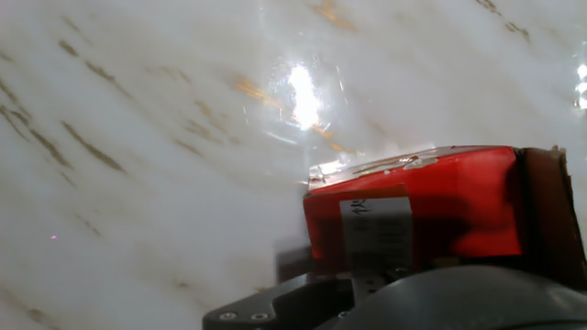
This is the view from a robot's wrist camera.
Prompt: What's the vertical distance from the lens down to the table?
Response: 37cm.

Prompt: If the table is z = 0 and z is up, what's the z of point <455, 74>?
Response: 0cm.

